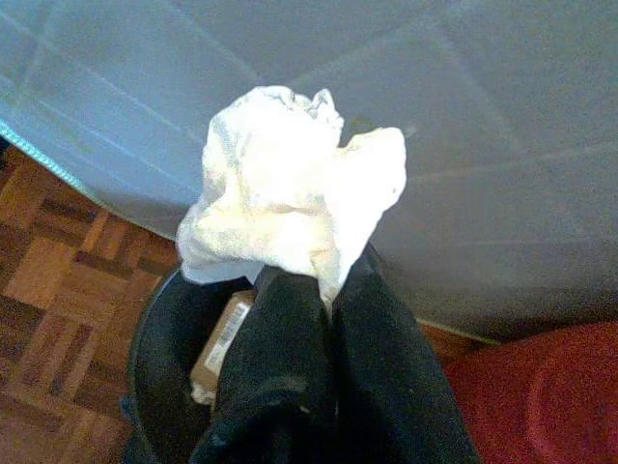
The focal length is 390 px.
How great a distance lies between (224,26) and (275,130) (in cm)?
12.5

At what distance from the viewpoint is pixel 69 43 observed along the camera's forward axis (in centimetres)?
24.7

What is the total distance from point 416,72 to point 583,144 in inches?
3.73

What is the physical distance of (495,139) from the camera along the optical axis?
8.39 inches

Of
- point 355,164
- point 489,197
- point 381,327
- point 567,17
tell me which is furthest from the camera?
point 489,197

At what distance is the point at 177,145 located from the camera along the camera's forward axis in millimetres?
364

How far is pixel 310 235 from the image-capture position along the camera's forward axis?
8.2 cm

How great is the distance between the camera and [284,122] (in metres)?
0.095

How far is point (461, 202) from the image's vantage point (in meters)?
0.302

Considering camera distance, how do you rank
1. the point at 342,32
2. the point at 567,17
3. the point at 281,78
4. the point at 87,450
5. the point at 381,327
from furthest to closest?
1. the point at 87,450
2. the point at 281,78
3. the point at 342,32
4. the point at 567,17
5. the point at 381,327

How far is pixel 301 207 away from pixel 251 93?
0.111 ft

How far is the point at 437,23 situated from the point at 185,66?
0.487 ft

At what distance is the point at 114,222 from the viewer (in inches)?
31.30

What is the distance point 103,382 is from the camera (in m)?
0.733

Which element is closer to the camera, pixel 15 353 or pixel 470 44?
pixel 470 44

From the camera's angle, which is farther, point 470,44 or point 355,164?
point 470,44

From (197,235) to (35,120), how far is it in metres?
0.428

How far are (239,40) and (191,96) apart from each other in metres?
0.086

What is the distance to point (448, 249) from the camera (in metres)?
0.416

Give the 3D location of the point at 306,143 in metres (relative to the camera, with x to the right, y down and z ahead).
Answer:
(0.000, -0.020, 0.093)

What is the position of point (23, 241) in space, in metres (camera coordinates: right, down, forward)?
(-0.592, 0.024, 0.808)

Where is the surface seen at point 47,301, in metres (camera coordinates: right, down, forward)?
(-0.519, 0.143, 0.774)
